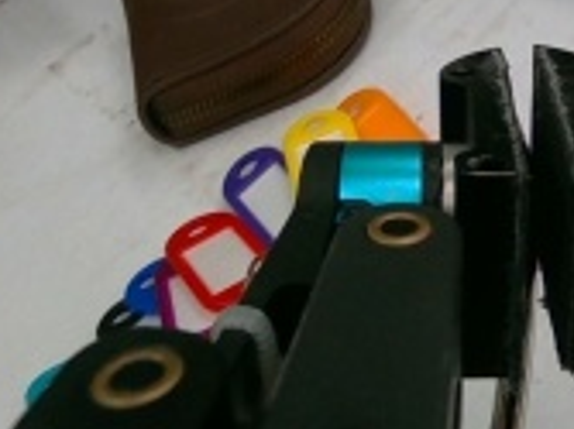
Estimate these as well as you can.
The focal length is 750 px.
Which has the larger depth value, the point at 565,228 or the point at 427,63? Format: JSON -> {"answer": "point at 427,63"}
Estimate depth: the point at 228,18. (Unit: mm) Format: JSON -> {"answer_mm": 247}
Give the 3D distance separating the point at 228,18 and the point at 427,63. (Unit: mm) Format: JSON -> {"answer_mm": 66}
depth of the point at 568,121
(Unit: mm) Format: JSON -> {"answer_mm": 82}
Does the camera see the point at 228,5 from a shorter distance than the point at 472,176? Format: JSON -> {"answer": false}
